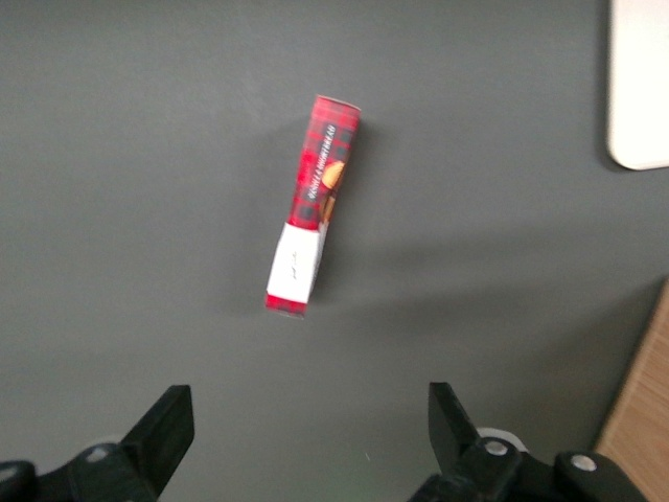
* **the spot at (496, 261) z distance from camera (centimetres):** 49.1
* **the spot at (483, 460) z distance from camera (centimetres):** 9.8
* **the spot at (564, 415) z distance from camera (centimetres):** 53.7
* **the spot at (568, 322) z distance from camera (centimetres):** 50.7
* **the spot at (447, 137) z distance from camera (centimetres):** 45.9
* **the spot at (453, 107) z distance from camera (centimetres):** 45.2
